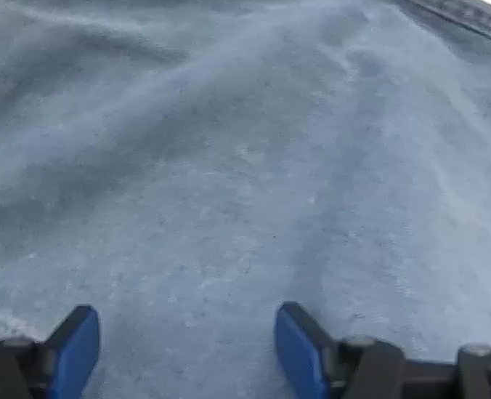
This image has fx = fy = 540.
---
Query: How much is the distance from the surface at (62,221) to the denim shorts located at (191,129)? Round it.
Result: 6 cm
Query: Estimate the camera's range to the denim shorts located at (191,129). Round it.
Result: 19 cm
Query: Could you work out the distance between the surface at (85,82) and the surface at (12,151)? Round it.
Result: 4 cm
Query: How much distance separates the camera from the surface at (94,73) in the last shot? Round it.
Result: 19 cm
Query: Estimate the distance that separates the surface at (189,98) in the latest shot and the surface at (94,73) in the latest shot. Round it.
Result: 4 cm
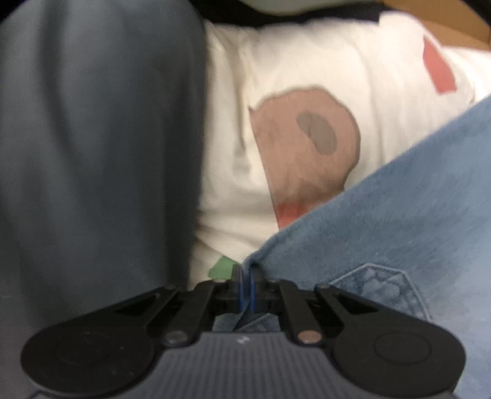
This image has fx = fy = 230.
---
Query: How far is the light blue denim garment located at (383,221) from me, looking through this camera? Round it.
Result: 13 cm
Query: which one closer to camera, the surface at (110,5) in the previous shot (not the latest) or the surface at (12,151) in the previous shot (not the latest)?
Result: The surface at (12,151) in the previous shot (not the latest)
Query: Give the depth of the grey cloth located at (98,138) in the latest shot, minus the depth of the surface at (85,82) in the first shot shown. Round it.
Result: -10 cm
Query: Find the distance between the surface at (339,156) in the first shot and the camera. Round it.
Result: 20 cm
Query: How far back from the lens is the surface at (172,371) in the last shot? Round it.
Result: 4 cm
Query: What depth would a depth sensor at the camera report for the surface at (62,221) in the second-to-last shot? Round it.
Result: 17 cm
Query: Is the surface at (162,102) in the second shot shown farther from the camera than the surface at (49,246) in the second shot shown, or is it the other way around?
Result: The surface at (162,102) in the second shot shown
